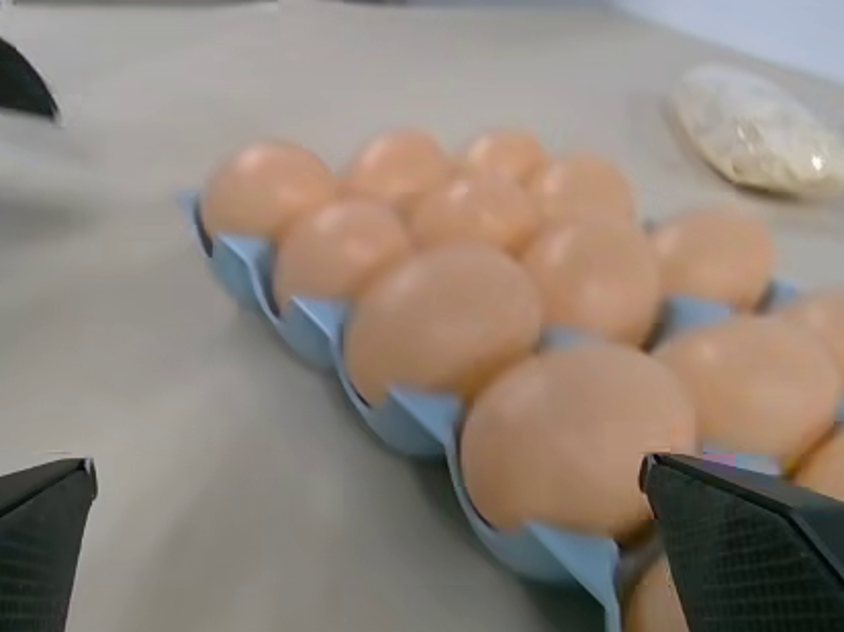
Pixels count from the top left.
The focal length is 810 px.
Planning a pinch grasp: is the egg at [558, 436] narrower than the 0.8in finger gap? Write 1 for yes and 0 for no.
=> 0
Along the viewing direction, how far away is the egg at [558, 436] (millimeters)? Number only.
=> 164
